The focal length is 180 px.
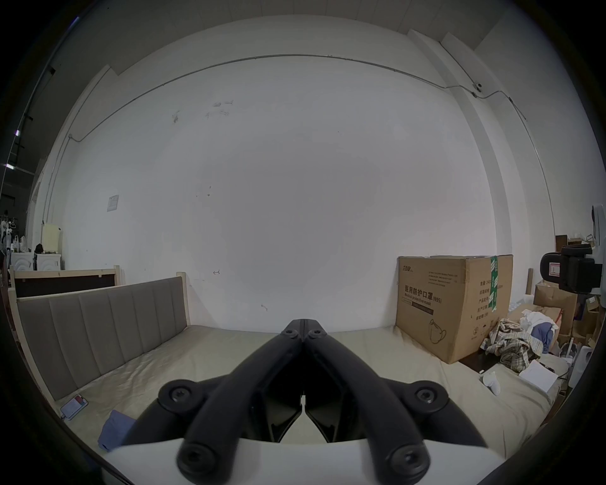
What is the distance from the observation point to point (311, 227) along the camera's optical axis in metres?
1.15

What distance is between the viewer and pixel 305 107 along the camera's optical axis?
3.953 feet

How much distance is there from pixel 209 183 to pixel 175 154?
527mm

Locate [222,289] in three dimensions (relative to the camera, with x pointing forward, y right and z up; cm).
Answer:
(111.9, -55.0, -31.4)

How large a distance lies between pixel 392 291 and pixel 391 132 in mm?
1275

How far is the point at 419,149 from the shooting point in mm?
1187

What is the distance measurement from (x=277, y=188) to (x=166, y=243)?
95.9cm

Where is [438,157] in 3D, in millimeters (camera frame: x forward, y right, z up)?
(1185, 1205, 767)

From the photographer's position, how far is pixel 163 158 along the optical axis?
1.17 meters

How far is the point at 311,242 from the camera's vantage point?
1144mm

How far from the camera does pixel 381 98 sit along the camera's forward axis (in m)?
1.21

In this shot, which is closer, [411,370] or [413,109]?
[411,370]

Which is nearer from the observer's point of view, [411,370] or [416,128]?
[411,370]

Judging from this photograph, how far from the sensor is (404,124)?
119.8 cm

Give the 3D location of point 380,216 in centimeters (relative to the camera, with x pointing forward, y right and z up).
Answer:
(115.8, 53.1, 18.6)

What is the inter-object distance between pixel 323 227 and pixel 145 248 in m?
1.46

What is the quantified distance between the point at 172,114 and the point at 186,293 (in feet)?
5.81

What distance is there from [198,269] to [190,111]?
4.996 ft

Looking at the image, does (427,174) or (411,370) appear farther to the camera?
(427,174)

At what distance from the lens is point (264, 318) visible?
111.0 cm

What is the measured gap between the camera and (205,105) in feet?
3.96
